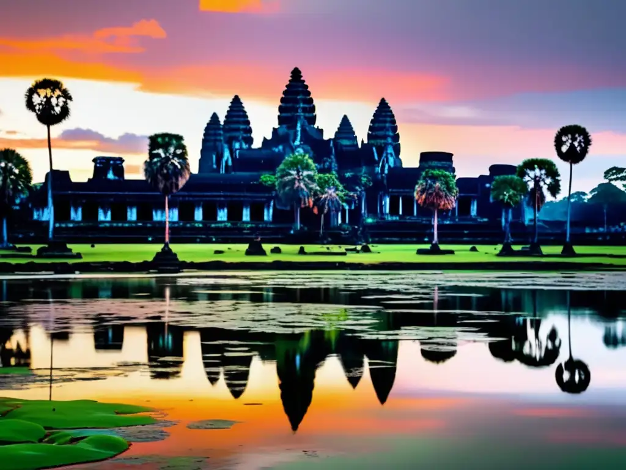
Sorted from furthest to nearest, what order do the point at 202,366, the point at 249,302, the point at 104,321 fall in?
the point at 249,302, the point at 104,321, the point at 202,366

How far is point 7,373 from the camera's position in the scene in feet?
48.8

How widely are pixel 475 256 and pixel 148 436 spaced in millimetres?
56947

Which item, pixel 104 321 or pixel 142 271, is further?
pixel 142 271

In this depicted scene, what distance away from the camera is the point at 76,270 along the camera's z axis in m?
45.6

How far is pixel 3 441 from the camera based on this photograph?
10305mm

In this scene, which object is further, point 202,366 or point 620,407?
point 202,366

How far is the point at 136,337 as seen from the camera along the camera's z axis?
19219 mm

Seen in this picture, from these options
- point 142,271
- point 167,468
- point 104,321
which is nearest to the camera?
point 167,468

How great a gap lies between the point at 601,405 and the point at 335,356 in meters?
4.88

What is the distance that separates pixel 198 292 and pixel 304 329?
11.0 m

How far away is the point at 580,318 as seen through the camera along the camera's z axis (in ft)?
76.5

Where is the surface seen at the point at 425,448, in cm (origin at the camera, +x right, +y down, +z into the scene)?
(98, 187, 1037)

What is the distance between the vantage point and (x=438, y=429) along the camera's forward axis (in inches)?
445

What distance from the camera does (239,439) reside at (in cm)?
1072

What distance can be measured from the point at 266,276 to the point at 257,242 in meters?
22.5

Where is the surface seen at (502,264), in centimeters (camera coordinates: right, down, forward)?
(844, 130, 5278)

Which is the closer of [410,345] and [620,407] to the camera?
[620,407]

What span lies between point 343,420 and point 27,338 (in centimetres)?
869

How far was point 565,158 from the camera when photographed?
261ft

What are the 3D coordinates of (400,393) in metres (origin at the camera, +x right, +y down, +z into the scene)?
(1.00, 1.81, 13.52)

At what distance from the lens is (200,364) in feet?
51.8

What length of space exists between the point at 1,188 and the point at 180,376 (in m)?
62.1
